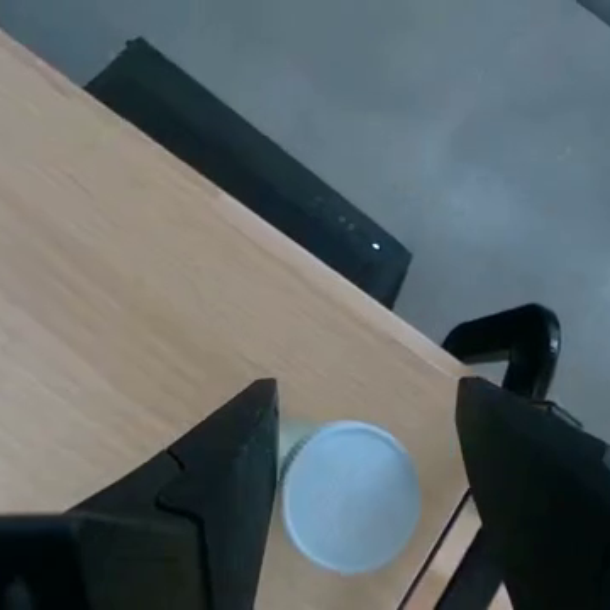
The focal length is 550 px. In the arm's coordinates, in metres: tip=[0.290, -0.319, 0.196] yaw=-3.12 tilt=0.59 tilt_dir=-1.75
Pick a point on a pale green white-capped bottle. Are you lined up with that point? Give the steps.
Pale green white-capped bottle: pixel (349, 492)
Spot straight below the gripper: (336, 406)
Offset right in the image: about -0.006 m (as if seen from straight overhead; perspective puts the point's pixel right of the landing spot)
Offset up in the image: about -0.017 m
Image right, in the arm's axes = (cos(yaw), sin(yaw)) = (cos(-3.12), sin(-3.12)) = (-1.000, -0.022)
Image up, in the arm's axes = (-sin(yaw), cos(yaw)) = (0.022, -1.000)
Move = offset right * image right + offset up * image up = -0.006 * (-1.000, -0.022) + (-0.017) * (0.022, -1.000) = (0.006, 0.017) m
New position = tip + move = (0.290, -0.319) + (0.006, 0.017) = (0.296, -0.302) m
Length of the move = sqrt(0.006^2 + 0.017^2) = 0.018 m
Lined up (within 0.02 m)? 0.018 < 0.02, so yes
